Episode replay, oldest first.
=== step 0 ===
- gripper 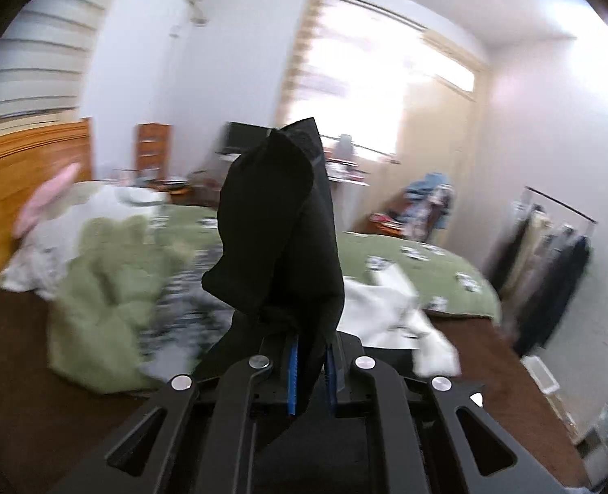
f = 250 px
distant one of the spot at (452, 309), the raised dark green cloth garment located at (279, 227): the spot at (452, 309)
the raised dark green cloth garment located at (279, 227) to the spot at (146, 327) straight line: 43.2 cm
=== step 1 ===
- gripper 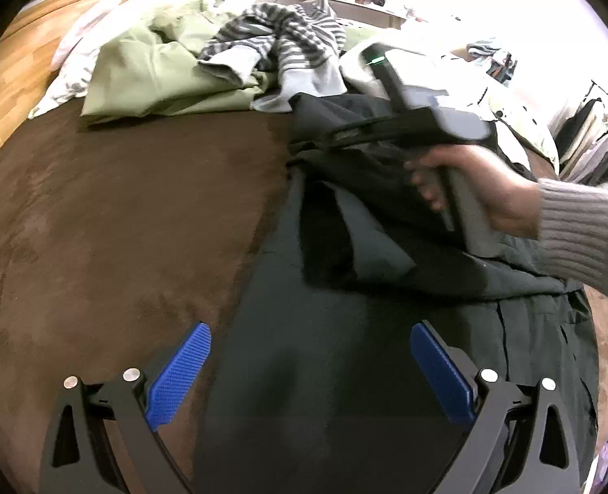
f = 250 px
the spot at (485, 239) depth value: 17.2 cm
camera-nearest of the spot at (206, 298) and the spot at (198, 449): the spot at (198, 449)
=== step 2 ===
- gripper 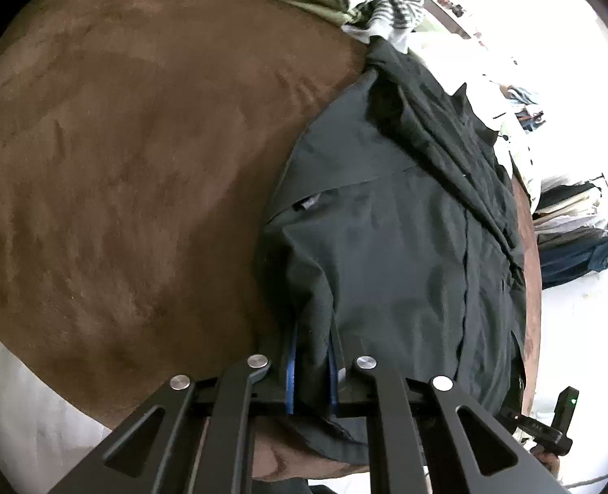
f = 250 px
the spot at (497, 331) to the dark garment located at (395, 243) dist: 24.6 cm
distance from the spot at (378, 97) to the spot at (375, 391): 34.6 cm
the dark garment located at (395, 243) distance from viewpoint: 20.7 cm
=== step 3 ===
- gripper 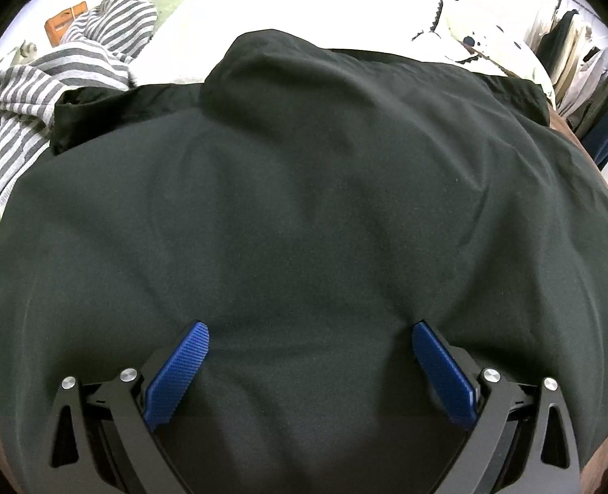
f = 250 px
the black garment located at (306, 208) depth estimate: 11.4 cm
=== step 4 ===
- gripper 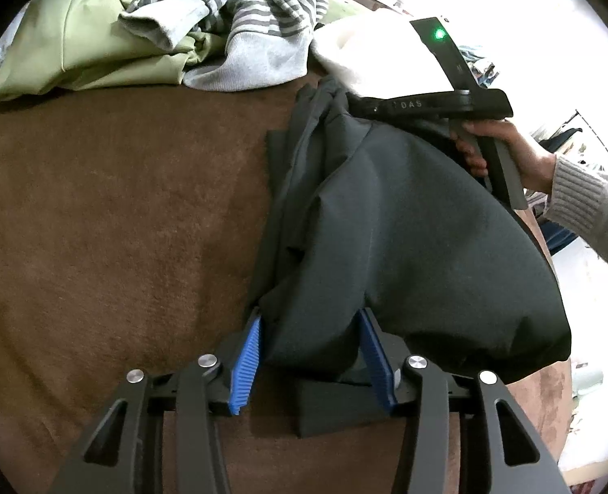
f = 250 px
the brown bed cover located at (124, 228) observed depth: 12.7 cm
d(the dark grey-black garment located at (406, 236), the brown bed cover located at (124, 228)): 17.4 cm
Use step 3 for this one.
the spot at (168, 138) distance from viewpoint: 13.2 cm
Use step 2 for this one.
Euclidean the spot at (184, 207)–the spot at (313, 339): 10.9 cm
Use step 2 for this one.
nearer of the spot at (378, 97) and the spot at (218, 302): the spot at (218, 302)
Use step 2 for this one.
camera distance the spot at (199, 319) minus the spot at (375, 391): 6.5 cm
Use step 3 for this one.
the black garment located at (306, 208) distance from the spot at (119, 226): 10.3 cm
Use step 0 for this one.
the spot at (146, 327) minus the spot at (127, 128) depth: -86.1 cm
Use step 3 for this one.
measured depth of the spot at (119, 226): 11.0 cm
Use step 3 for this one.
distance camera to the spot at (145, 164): 12.4 cm
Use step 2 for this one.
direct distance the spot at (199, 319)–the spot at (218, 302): 1.5 cm
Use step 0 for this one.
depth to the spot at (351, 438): 36.8 cm
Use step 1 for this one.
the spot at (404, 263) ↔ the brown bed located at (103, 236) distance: 28.4 cm
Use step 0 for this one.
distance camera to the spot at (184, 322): 42.0 cm
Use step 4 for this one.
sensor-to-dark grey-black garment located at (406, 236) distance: 13.8 cm
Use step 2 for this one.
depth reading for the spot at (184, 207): 13.8 cm
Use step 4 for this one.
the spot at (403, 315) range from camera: 12.7 cm
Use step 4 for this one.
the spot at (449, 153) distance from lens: 20.7 cm
